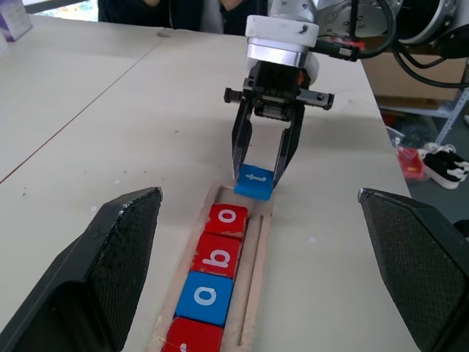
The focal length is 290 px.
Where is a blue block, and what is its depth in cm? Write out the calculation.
Pixel: (206, 296)
Endpoints: (181, 292), (228, 303)
Span in the image = sqrt((228 - 181)**2 + (303 - 292)**2) = 48 px
Real span ~ 3.1 cm
Distance = focal length * real span / span in the image = 290 * 3.1 / 48 = 18.7 cm
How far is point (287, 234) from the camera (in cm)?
22.8
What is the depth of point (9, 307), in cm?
17.1
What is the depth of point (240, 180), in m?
0.24
